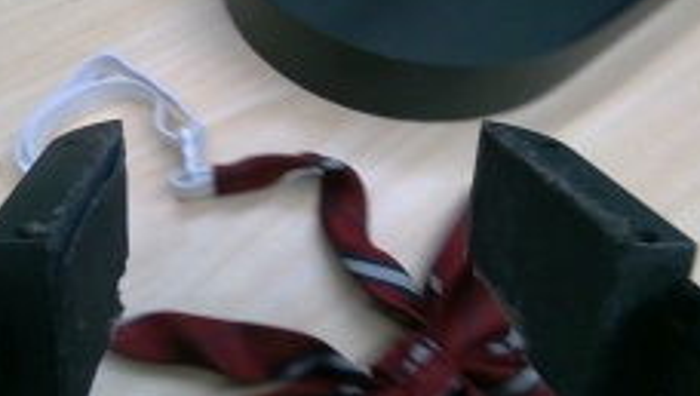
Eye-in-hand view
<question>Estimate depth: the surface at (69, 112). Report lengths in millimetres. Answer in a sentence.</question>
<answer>The estimated depth of the surface at (69, 112) from the camera is 210 mm.</answer>
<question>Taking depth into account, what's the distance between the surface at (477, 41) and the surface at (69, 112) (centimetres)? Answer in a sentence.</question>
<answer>The surface at (477, 41) and the surface at (69, 112) sit about 15.0 cm from each other.</answer>
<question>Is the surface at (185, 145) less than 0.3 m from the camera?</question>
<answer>yep</answer>
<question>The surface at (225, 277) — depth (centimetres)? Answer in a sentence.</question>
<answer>In this image, the depth of the surface at (225, 277) is roughly 19.5 cm.</answer>
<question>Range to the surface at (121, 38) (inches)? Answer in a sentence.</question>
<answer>The camera is separated from the surface at (121, 38) by 9.2 in.</answer>
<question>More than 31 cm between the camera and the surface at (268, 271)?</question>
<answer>nope</answer>
